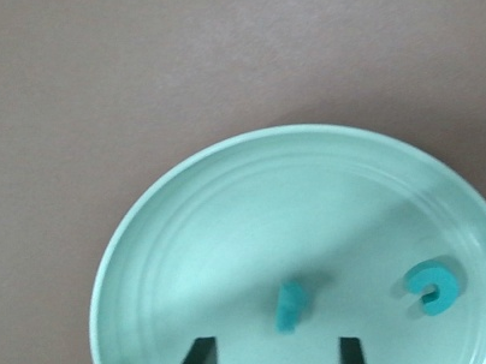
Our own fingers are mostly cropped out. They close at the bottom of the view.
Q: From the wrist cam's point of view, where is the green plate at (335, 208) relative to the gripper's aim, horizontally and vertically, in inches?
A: 0.9 inches right / 1.9 inches up
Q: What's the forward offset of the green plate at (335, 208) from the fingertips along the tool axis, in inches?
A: Roughly 2.2 inches
